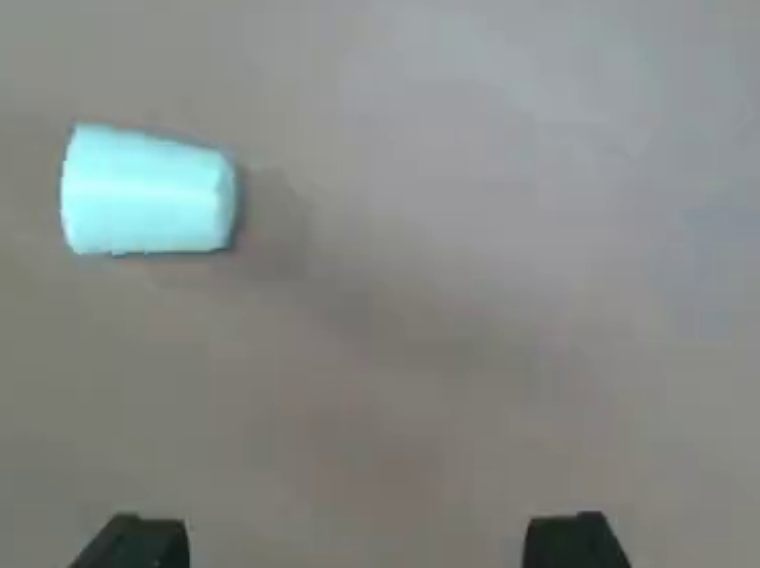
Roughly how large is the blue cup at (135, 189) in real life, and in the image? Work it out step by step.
True size ≈ 9.4 cm
Opposite edges: (62, 189), (237, 189)
Size in pixels = 237 - 62 = 175 px
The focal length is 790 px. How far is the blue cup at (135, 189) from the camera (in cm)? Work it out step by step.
Distance = focal length × true size / size in pixels = 790 × 9.4 / 175 = 42.4 cm
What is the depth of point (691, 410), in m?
0.499
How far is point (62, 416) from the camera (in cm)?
51.9
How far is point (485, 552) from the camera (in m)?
0.520
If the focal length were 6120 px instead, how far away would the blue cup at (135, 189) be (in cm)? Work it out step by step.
Distance = focal length × true size / size in pixels = 6120 × 9.4 / 175 = 328.7 cm
